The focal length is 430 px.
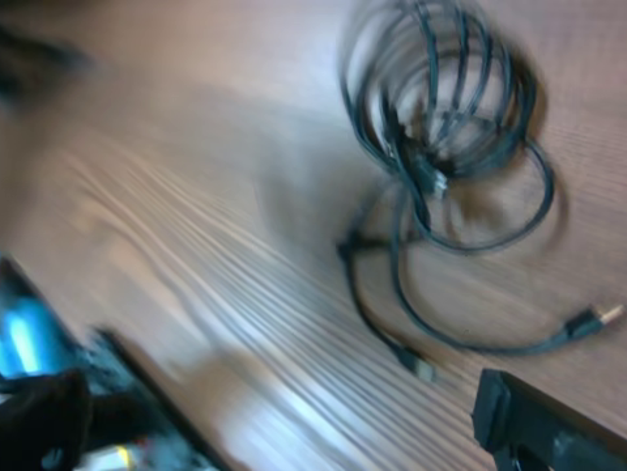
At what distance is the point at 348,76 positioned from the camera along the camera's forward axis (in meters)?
0.394

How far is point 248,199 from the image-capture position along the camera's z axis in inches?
17.51

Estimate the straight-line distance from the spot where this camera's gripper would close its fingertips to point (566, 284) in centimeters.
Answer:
25.0

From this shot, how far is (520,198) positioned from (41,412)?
0.994 feet

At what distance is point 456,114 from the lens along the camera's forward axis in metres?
0.333

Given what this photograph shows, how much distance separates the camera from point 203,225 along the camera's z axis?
481 mm

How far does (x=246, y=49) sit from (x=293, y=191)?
0.189 metres

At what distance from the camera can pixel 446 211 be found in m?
0.328

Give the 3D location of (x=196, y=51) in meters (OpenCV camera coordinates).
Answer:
(-0.149, -0.233, 0.527)

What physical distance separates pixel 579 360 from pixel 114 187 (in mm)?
580

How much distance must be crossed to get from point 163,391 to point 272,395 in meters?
0.167

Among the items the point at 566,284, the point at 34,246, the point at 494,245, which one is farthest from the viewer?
the point at 34,246

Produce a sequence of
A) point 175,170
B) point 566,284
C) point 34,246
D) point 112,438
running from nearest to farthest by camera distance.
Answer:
point 566,284
point 112,438
point 175,170
point 34,246

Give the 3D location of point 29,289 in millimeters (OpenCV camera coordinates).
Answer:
(-787, 150, 1123)

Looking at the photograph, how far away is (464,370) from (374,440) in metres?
0.094

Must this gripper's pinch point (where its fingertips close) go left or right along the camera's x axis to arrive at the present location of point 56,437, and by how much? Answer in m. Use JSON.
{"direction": "left", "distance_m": 0.044}

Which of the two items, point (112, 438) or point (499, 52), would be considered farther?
point (112, 438)

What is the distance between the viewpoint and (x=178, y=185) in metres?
0.516

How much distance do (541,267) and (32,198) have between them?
83.5cm

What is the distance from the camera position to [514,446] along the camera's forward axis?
8.5 cm

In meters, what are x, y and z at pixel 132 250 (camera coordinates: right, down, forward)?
(-0.243, 0.020, 0.556)

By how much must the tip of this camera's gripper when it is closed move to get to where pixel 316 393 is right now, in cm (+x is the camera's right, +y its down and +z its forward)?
(0.8, 10.4, 27.8)

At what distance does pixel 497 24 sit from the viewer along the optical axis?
32.3 centimetres

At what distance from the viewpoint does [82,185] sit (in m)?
0.654

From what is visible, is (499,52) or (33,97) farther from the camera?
(33,97)

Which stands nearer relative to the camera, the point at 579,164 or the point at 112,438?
the point at 579,164

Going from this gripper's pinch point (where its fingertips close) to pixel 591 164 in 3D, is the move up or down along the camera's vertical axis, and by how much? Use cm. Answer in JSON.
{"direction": "up", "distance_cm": 8.0}
